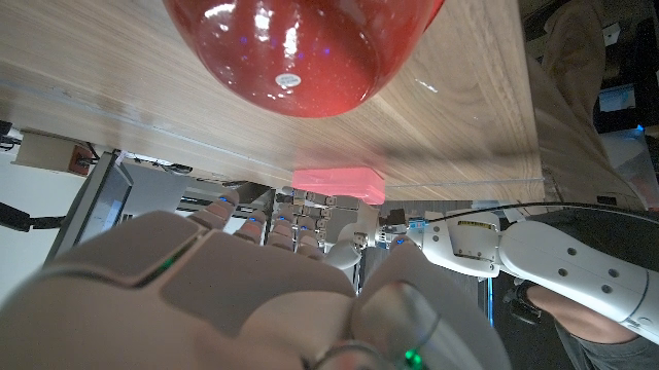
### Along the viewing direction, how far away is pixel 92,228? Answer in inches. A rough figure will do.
Somewhere near 23 in.

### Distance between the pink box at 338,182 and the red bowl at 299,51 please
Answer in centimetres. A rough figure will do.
Straight line: 39 cm.

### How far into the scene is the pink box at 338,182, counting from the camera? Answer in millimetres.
490 mm or so.

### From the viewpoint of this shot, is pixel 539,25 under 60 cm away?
no

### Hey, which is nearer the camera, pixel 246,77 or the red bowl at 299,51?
The red bowl at 299,51, by the look of it.

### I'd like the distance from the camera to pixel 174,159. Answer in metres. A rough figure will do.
Estimated at 0.59 m.

